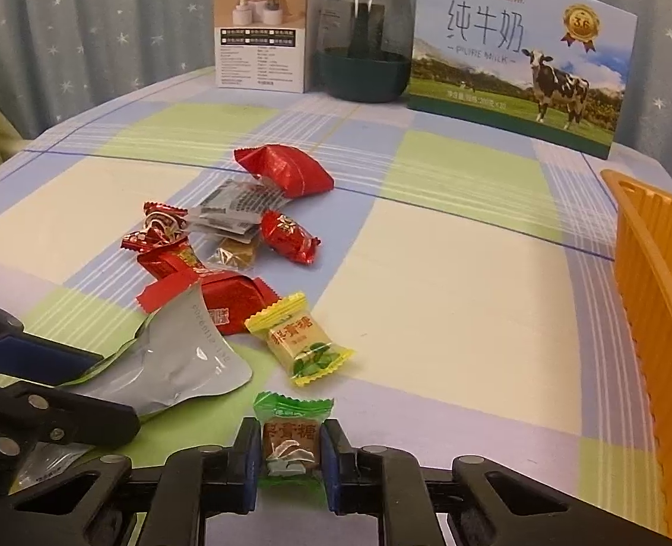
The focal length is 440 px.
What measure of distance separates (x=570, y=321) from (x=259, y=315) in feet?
0.59

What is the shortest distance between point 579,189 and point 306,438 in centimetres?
38.9

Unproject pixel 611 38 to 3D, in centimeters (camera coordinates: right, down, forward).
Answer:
(33.5, -28.9, 40.5)

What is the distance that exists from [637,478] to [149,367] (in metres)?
0.22

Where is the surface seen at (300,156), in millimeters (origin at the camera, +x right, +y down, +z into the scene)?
(-25, -86, 319)

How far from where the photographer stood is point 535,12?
1.393 ft

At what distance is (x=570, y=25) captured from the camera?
41.7 cm

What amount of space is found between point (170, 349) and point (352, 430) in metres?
0.08

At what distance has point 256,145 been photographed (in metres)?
0.41

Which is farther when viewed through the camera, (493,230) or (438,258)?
(493,230)

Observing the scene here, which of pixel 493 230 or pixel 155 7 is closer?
pixel 493 230

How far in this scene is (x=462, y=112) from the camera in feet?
1.72

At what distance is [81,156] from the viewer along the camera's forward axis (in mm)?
396

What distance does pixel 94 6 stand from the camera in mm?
803

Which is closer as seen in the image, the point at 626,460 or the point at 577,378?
the point at 626,460

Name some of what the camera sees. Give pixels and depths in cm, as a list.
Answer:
- yellow candy [300, 344]: 19.2 cm
- green-wrapped candy [291, 439]: 13.0 cm

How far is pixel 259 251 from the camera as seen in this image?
26.6 centimetres

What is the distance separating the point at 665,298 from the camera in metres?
0.16
